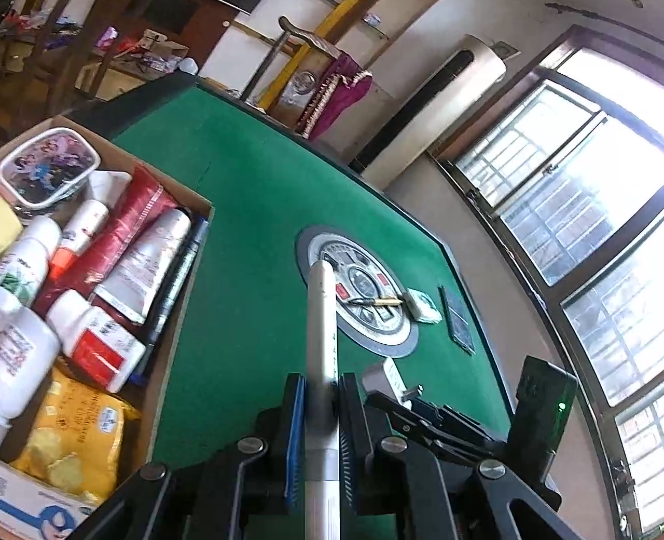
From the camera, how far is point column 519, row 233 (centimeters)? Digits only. 164.2
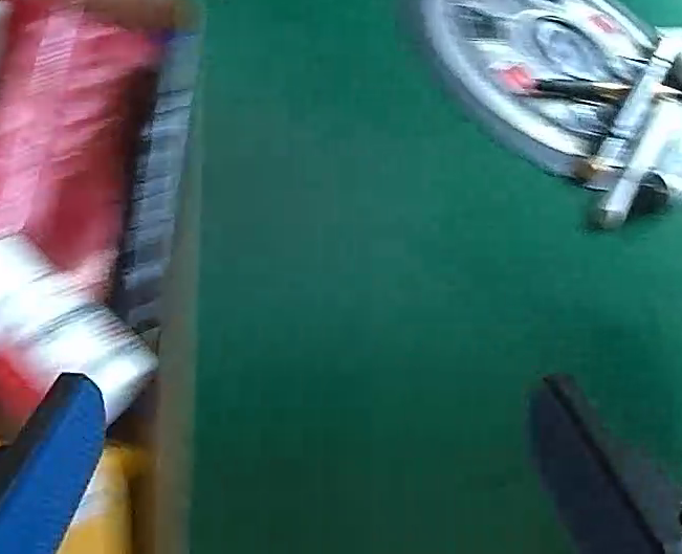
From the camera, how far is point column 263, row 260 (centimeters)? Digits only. 25.8
